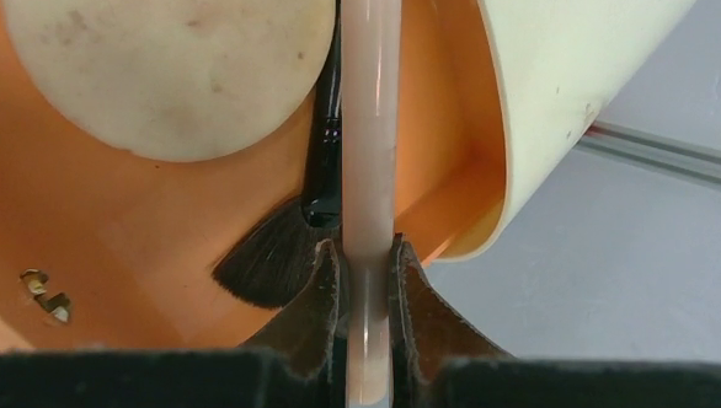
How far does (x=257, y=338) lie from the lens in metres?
0.082

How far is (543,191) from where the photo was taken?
0.633 metres

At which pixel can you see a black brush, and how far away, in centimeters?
[271,258], 19.9 centimeters

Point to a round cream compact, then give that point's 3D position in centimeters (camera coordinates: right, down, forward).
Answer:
(166, 19), at (-5.1, -4.9, 14.1)

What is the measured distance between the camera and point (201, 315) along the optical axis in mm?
201

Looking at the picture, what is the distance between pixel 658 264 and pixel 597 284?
62 mm

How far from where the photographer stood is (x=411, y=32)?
201mm

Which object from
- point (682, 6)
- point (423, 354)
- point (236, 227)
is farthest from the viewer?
point (682, 6)

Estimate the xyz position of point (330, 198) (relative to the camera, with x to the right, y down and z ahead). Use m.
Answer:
(-0.011, -0.002, 0.201)

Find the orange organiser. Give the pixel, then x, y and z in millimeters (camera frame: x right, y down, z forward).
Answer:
(166,227), at (-64, 8, 179)

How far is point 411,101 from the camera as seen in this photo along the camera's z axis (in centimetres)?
21.7

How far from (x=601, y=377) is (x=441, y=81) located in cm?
20.0

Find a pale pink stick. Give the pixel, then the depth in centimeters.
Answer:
(369, 80), 11.0 centimeters

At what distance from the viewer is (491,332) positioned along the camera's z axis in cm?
53.1

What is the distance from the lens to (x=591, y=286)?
52.3 cm

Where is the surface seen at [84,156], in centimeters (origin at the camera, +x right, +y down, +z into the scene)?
(-7.8, -1.4, 15.3)

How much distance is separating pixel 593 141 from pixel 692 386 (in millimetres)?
663

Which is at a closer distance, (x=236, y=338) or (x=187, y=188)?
(x=187, y=188)

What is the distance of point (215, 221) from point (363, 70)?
0.101 m

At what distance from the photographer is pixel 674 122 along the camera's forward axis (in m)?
0.560
